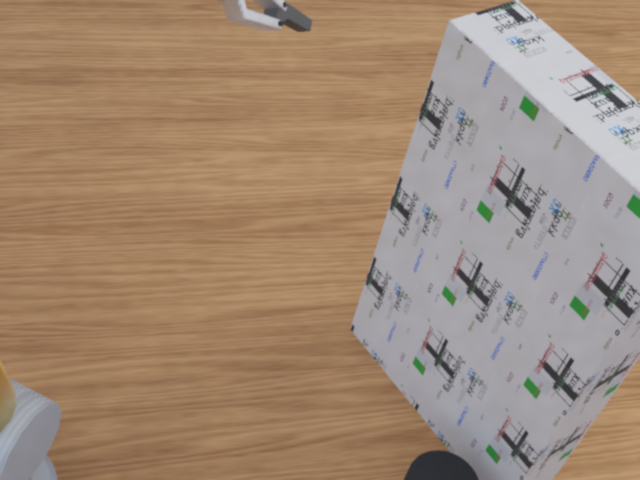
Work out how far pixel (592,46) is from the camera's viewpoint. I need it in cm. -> 111.4 centimetres
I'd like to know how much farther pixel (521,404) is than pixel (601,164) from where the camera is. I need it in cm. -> 12.6 centimetres
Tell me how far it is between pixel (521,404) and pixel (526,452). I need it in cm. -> 3.7 centimetres
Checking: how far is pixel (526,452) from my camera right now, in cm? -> 65.0 centimetres
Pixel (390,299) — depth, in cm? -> 72.3 centimetres
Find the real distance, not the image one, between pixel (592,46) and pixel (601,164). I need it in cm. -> 65.0 centimetres
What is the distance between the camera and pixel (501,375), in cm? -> 64.4 centimetres
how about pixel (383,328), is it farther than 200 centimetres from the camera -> no
